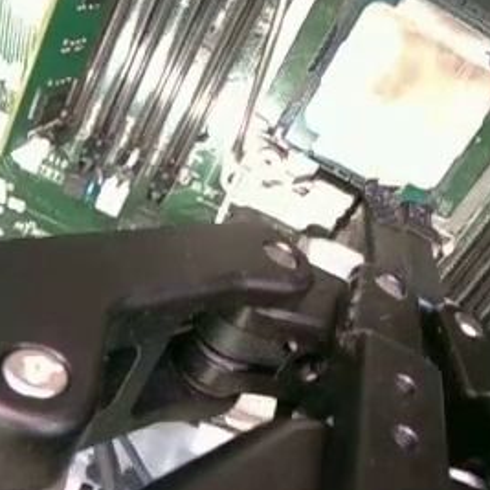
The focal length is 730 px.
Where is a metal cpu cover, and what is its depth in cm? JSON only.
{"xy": [412, 85], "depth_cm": 19.1}
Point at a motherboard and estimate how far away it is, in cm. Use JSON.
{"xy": [89, 35], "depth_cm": 18.2}
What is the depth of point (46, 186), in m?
0.220
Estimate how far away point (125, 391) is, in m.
0.096
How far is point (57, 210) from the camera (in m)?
0.224
